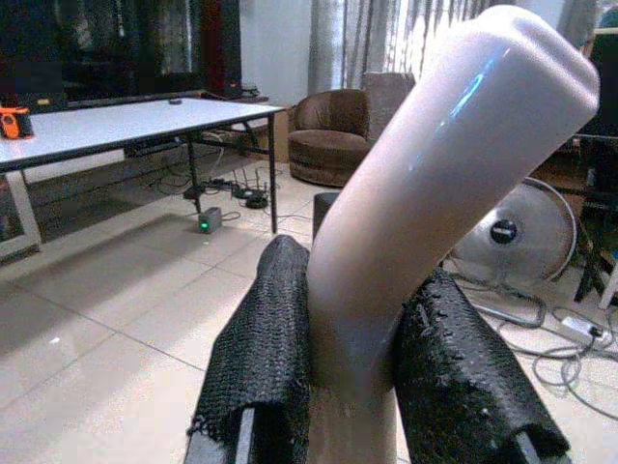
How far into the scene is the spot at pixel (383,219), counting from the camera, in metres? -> 0.066 metres
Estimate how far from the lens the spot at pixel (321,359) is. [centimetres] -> 7.8 centimetres
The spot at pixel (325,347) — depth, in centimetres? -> 7.6 centimetres
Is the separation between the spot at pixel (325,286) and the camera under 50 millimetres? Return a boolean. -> false
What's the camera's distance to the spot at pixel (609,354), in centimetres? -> 120.4 centimetres
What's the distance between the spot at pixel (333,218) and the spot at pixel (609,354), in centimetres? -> 151.4 centimetres
